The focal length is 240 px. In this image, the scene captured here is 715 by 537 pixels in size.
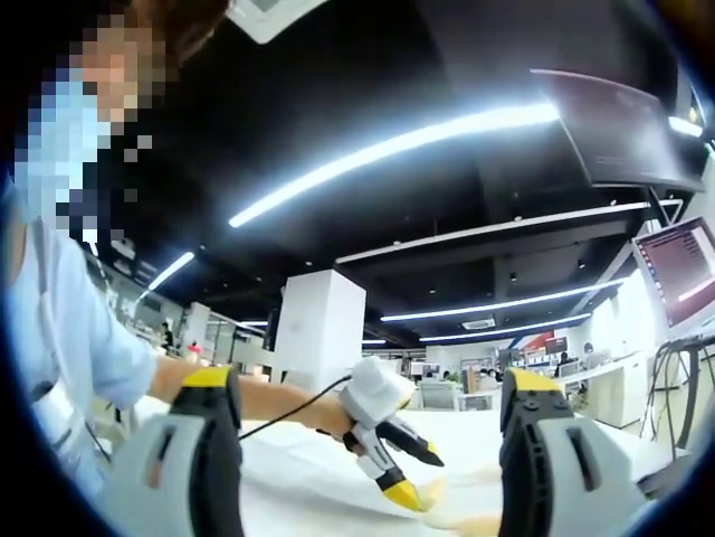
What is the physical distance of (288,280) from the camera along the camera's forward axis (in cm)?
419.1

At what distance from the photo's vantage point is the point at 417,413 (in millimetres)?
998

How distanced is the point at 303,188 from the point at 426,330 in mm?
4321

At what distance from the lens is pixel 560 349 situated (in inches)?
147.16

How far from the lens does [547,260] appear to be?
3375 mm

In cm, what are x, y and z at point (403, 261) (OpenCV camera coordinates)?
(52.8, -16.3, 380.0)

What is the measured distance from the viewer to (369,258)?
383.5 cm

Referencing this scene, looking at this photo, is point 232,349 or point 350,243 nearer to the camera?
point 350,243

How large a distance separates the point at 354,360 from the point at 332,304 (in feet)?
3.45

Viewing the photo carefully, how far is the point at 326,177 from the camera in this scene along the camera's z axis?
213.1 cm

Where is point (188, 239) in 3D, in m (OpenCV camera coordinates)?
(-3.574, -0.610, 3.541)

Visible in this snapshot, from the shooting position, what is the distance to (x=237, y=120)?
5.947 feet

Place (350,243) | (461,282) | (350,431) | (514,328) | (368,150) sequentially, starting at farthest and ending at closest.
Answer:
(514,328) → (461,282) → (350,243) → (368,150) → (350,431)

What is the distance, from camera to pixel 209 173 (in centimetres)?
237.7

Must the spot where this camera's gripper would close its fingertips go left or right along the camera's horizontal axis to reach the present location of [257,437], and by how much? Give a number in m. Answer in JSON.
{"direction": "left", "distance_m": 0.261}

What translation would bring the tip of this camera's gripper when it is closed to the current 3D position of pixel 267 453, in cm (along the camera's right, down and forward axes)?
(-20.2, 27.9, 17.6)

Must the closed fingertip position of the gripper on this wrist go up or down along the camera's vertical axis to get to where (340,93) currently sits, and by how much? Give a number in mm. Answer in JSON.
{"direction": "up", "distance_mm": 1668}

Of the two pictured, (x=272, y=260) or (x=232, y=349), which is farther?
(x=232, y=349)

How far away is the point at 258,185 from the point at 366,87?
1.81m

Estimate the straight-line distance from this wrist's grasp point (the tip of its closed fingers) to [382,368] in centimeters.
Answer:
13.5

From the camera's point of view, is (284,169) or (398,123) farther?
(284,169)

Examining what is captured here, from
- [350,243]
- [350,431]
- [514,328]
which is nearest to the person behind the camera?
[350,431]

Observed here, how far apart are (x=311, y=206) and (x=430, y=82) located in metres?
2.12

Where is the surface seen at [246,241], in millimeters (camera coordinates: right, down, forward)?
(-2131, -514, 3592)

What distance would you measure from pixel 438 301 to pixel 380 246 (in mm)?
2278

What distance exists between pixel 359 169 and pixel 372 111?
73.4 centimetres

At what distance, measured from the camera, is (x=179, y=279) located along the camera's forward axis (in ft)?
16.20
